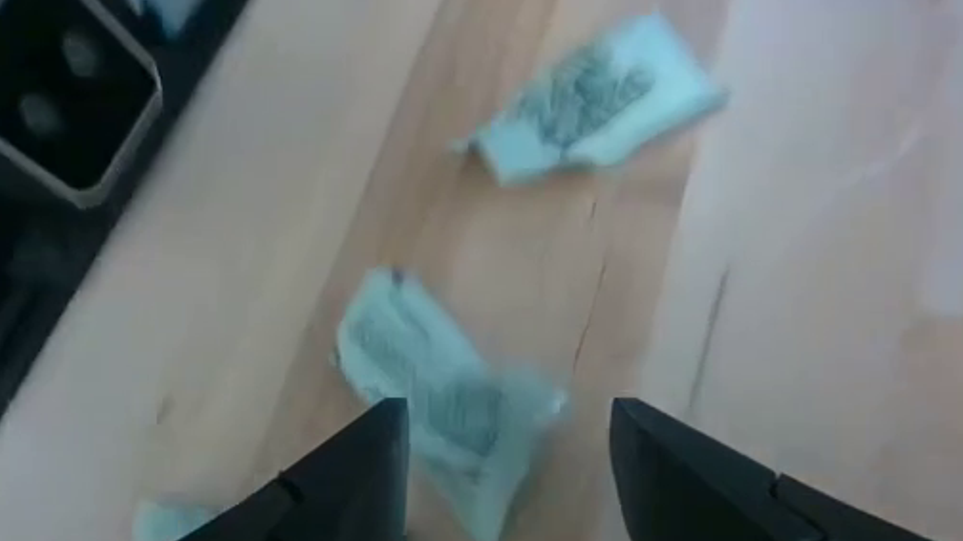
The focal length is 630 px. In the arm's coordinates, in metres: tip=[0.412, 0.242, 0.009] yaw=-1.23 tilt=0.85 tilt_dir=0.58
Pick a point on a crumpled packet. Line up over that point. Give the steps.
Crumpled packet: at (451, 410)
Spot straight below the gripper: (531, 442)
Offset right in the picture ≈ -0.015 m
Offset up in the picture ≈ 0.008 m
Picture right, in the arm's axes = (cos(yaw), sin(yaw)) = (cos(-1.23), sin(-1.23)) = (0.334, -0.942)
Picture up, in the arm's axes = (-sin(yaw), cos(yaw)) = (0.942, 0.334)
Move = offset right × picture right + offset up × picture up = -0.015 × (0.334, -0.942) + 0.008 × (0.942, 0.334) = (0.003, 0.017) m
Target = tip + move = (0.412, 0.242) + (0.003, 0.017) = (0.415, 0.259) m
Distance to move = √(0.003² + 0.017²) = 0.017 m
Lined up to begin with (within 0.02 m)? 0.017 < 0.02, so yes
